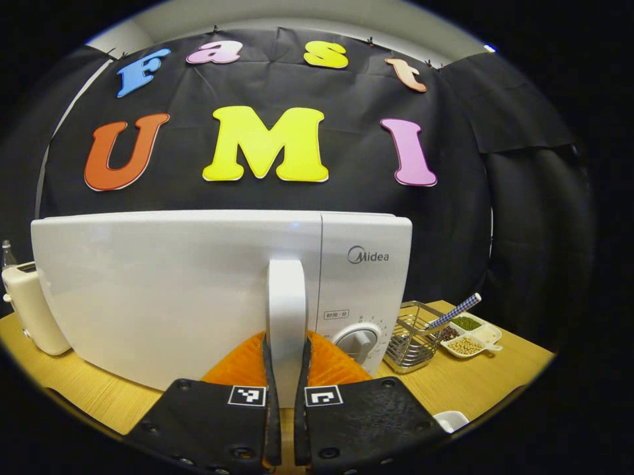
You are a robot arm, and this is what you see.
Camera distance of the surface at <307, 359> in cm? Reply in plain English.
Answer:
9.4 cm.
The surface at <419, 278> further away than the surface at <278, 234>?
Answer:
Yes.
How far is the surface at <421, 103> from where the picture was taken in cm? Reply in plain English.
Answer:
It's about 59.3 cm away.
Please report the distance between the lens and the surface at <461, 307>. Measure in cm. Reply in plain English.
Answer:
19.7 cm, roughly.
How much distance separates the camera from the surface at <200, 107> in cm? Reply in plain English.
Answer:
Depth: 44.1 cm.
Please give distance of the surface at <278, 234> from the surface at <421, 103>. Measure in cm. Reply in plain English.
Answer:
The distance is about 87.9 cm.
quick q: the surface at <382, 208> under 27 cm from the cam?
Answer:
No.
